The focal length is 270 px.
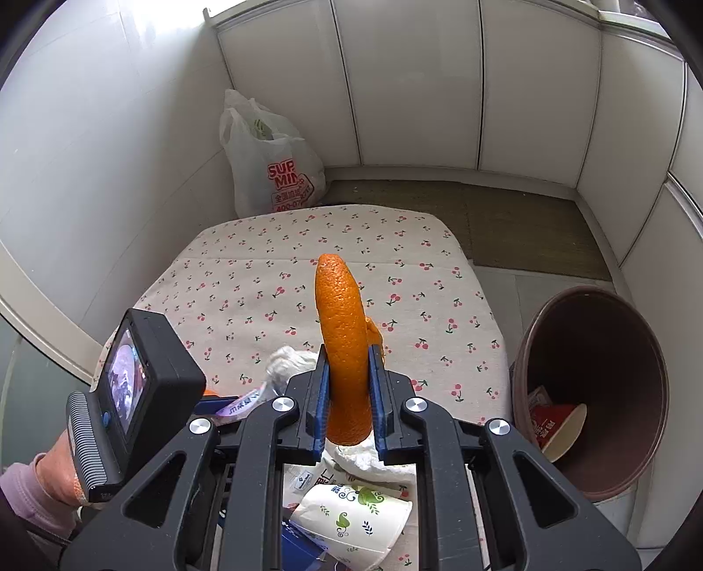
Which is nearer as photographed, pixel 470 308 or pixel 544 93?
pixel 470 308

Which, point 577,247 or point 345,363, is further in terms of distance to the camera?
point 577,247

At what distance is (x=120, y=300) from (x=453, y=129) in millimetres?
1015

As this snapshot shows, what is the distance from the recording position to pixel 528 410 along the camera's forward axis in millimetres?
184

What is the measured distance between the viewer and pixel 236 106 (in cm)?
61.3

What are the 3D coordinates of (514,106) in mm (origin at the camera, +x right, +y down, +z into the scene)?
(476, -528, 553)

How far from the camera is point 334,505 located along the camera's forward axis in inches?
6.04

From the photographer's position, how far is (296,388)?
0.089 meters

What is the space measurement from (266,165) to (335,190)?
30.4cm

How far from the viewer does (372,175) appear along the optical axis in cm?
91.0

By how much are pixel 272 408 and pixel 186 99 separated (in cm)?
84.8

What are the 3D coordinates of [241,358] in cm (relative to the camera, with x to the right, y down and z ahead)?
(-13.3, 8.6, 30.1)

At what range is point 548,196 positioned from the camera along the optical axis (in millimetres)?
769

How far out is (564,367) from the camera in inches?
13.10

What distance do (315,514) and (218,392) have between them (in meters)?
0.188

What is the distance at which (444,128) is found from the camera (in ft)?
2.269

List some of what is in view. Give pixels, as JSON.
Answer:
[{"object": "brown plastic bin", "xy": [591, 391]}]

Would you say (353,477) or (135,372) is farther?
(353,477)
